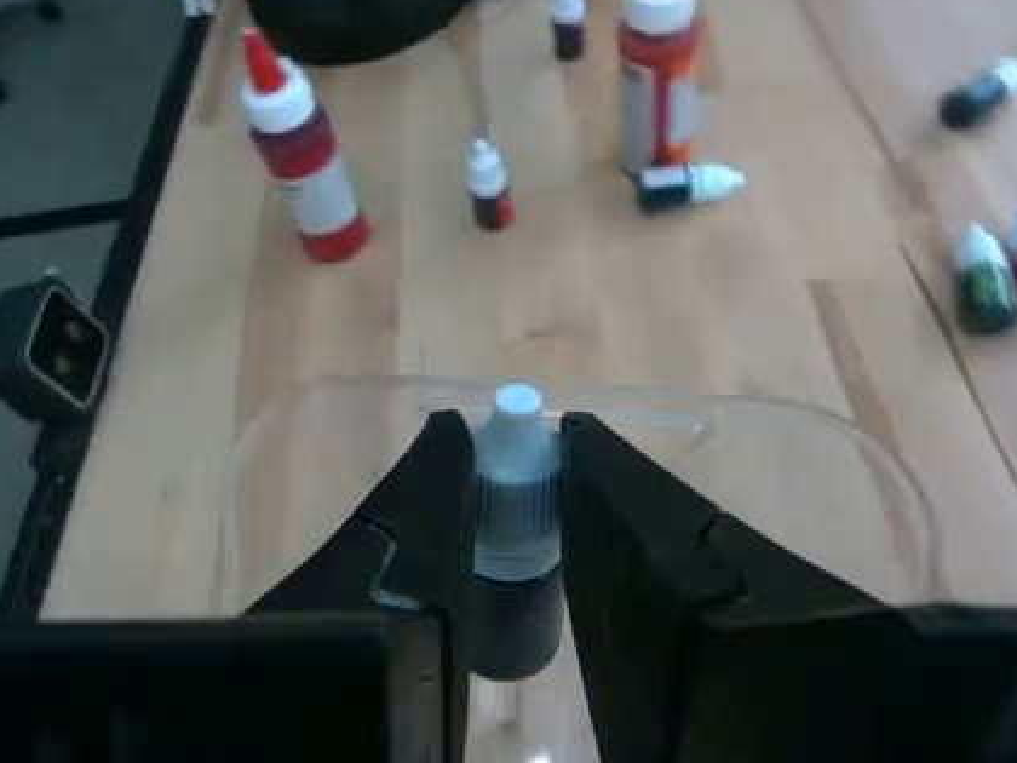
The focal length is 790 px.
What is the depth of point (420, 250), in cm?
38.6
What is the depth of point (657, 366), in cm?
32.4
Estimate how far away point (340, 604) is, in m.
0.06
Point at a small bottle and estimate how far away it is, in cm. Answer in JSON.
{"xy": [977, 98], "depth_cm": 36.0}
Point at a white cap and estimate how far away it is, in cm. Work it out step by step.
Location: (514, 439)
Edges: (516, 386), (516, 580)
Size in the image = 580 - 386 = 194 px
Physical size ≈ 2.5 cm
Distance from the camera = focal length × physical size / size in the image = 790 × 2.5 / 194 = 10.2 cm
